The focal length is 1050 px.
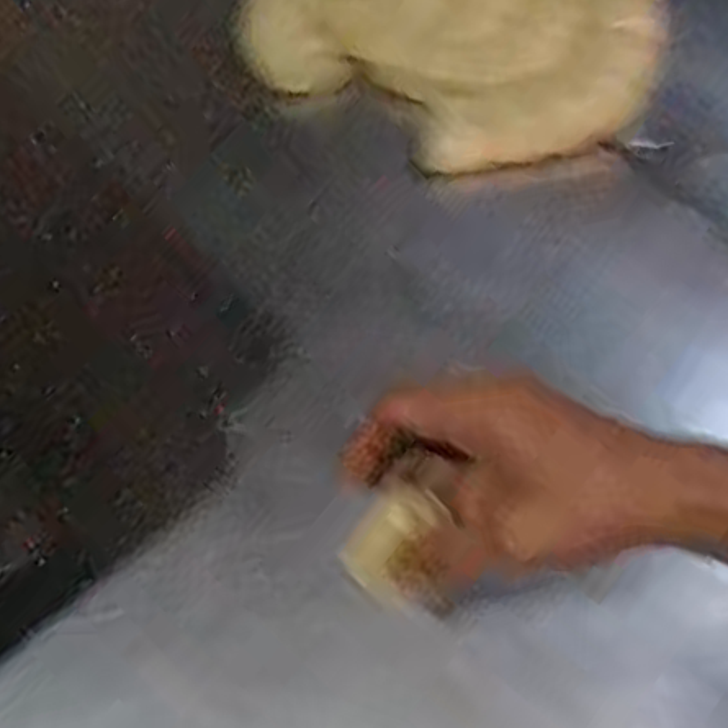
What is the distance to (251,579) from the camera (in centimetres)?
52.8

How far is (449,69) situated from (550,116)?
78mm

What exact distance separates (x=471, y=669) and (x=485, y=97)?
39.2cm

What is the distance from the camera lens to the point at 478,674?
19.84 inches

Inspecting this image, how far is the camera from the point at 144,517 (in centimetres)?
53.9

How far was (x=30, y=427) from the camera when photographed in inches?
20.99

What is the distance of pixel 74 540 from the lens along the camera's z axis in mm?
536

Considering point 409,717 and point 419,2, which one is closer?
point 409,717

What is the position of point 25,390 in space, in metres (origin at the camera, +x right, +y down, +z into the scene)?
(-0.171, 0.013, 0.532)

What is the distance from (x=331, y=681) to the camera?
20.15 inches

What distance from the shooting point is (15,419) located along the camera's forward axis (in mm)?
532

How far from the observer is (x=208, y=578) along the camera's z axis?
52.9cm

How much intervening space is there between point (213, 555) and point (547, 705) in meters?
0.177

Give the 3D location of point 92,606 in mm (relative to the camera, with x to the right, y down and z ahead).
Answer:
(-135, 120, 529)

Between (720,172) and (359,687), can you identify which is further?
(720,172)

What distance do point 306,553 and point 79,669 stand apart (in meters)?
0.123

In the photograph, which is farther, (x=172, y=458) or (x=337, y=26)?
(x=337, y=26)

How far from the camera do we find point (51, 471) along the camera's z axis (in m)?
0.536

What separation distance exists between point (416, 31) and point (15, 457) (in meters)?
0.415

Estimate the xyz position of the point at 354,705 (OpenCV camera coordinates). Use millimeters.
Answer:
(-5, 161, 502)

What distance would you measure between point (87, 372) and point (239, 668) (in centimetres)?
16.5
